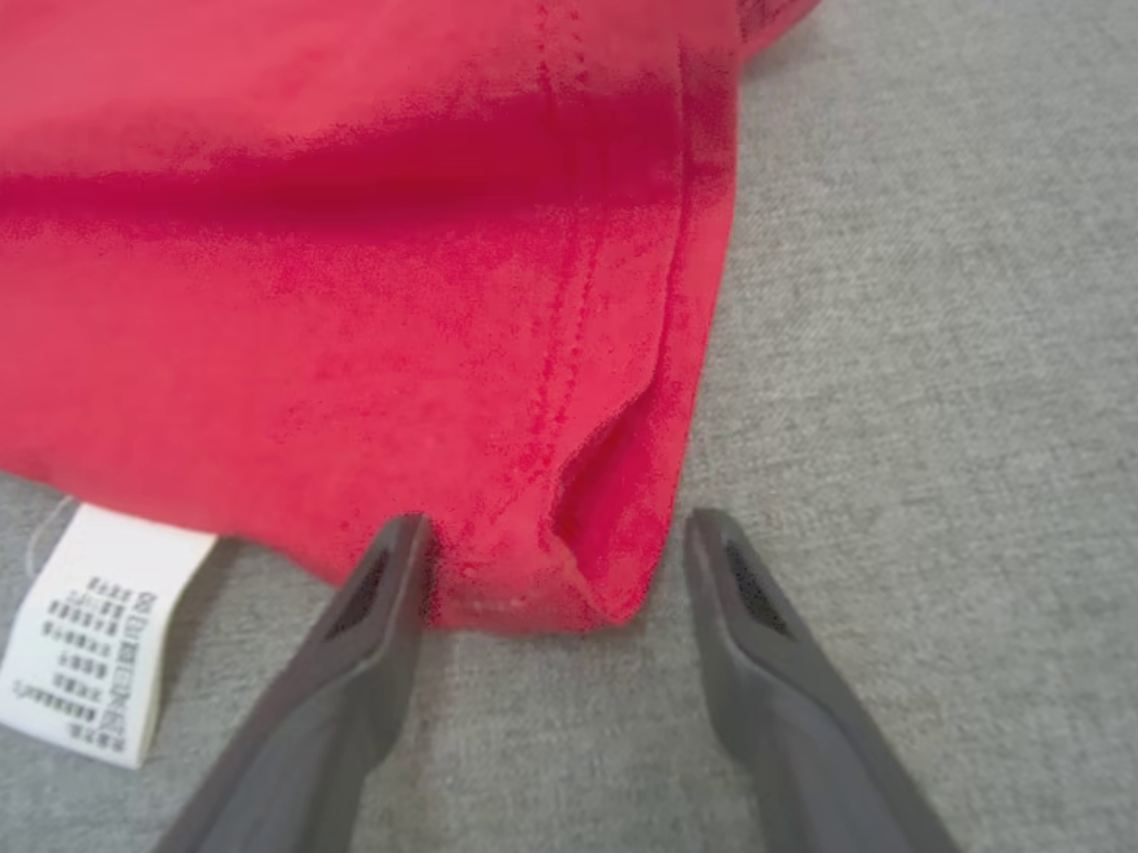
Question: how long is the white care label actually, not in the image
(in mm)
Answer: 34 millimeters.

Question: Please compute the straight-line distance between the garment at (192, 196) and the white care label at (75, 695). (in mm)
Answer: 89 millimeters.

